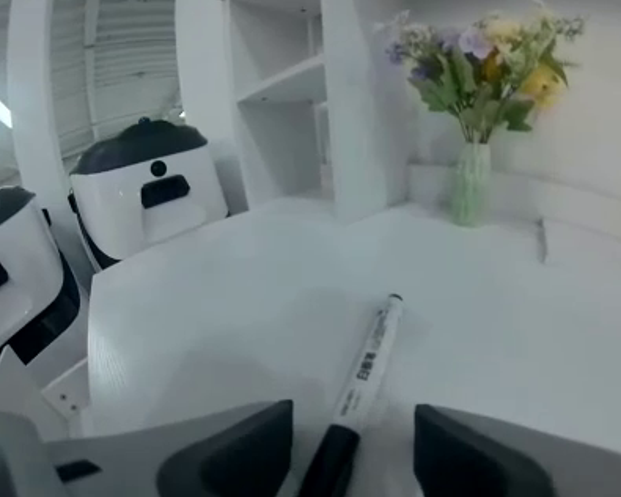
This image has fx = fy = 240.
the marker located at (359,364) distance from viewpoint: 11.5cm
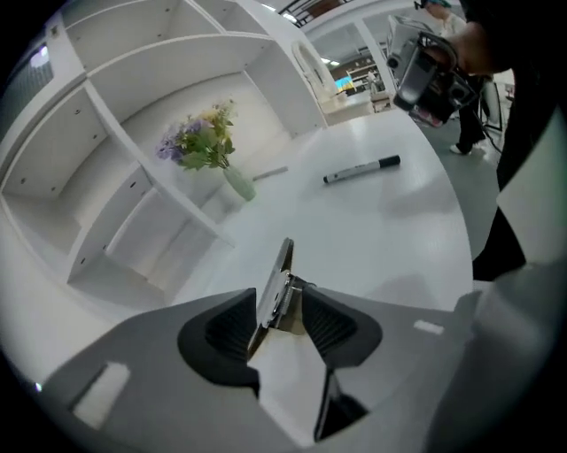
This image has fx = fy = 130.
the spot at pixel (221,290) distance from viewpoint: 22.0cm
